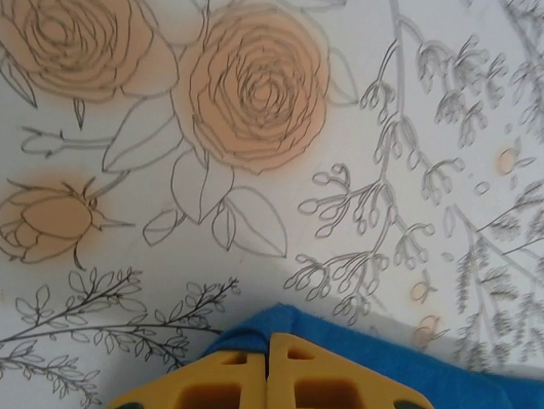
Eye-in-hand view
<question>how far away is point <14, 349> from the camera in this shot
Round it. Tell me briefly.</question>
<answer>Estimated at 9 centimeters.</answer>
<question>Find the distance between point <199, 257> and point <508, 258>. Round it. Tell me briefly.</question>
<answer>It's about 12 centimeters.</answer>
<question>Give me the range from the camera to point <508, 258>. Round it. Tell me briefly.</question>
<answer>Maybe 16 centimeters.</answer>
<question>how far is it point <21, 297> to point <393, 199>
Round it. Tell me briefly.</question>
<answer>Estimated: 10 centimeters.</answer>
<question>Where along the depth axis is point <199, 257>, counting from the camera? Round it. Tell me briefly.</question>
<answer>It's about 10 centimeters away.</answer>
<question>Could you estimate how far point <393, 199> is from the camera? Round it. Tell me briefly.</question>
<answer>The depth is 13 centimeters.</answer>
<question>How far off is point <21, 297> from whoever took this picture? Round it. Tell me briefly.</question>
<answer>Roughly 9 centimeters from the viewpoint.</answer>
